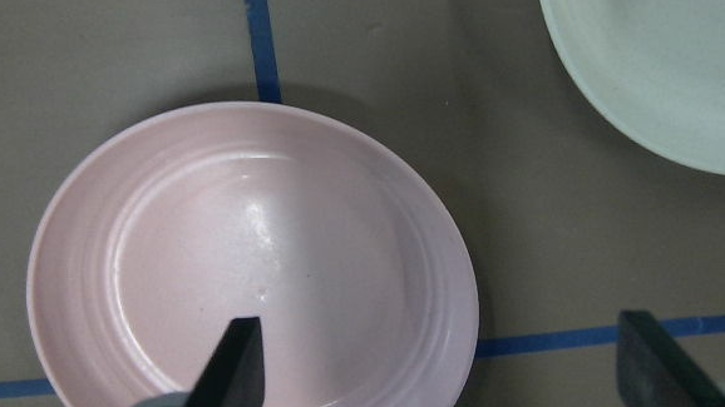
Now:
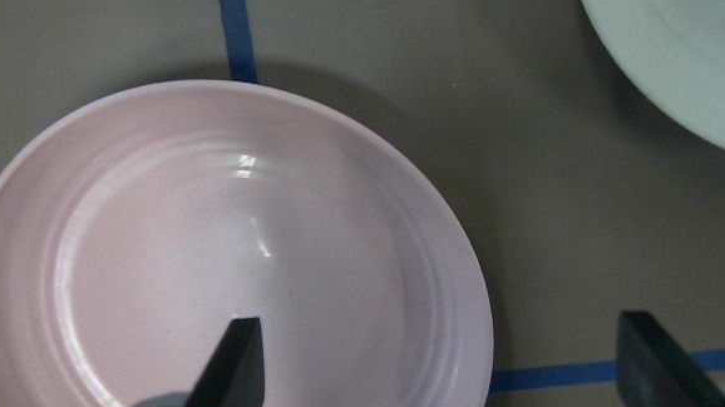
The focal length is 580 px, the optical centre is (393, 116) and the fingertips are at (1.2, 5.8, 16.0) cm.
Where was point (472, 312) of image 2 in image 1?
[461, 290]
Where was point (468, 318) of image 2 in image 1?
[458, 296]
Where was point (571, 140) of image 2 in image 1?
[544, 148]
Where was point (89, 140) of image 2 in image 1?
[138, 149]
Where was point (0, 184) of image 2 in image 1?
[64, 189]
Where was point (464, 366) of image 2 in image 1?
[454, 335]
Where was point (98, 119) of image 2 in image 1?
[144, 135]
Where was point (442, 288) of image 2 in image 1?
[436, 270]
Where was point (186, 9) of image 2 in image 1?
[220, 38]
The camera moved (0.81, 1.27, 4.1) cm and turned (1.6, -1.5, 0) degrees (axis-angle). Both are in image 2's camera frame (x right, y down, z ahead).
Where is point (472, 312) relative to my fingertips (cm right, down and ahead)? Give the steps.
Match in image 1: (461, 290)
Lens distortion: small
Without the rotation = (461, 290) rotated by (-1.6, 1.5, 0) degrees = (477, 308)
Disparity in x = 477 − 472 = 5 px, too small to triangulate
Estimated depth ≈ 21.6 cm
Right of the camera = (x − centre x) × depth ÷ focal length = (472 − 393) × 21.6 ÷ 580 = 2.9 cm
Down from the camera = (y − centre y) × depth ÷ focal length = (312 − 116) × 21.6 ÷ 580 = 7.3 cm
Offset = (right, down, depth) − fingertips = (2.9, 7.3, 21.6) − (1.2, 5.8, 16.0) = (1.7, 1.5, 5.6) cm
Would the fingertips close on that exact spot? no
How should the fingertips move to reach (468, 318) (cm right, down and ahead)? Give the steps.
Match in image 1: (458, 296)
Lens distortion: small
Without the rotation = (458, 296) rotated by (-1.6, 1.5, 0) degrees = (474, 315)
Disparity in x = 474 − 468 = 6 px, too small to triangulate
Estimated depth ≈ 21.7 cm
Right of the camera = (x − centre x) × depth ÷ focal length = (468 − 393) × 21.7 ÷ 580 = 2.8 cm
Down from the camera = (y − centre y) × depth ÷ focal length = (318 − 116) × 21.7 ÷ 580 = 7.6 cm
Offset = (right, down, depth) − fingertips = (2.8, 7.6, 21.7) − (1.2, 5.8, 16.0) = (1.6, 1.8, 5.7) cm
Would the fingertips close on that exact spot? no
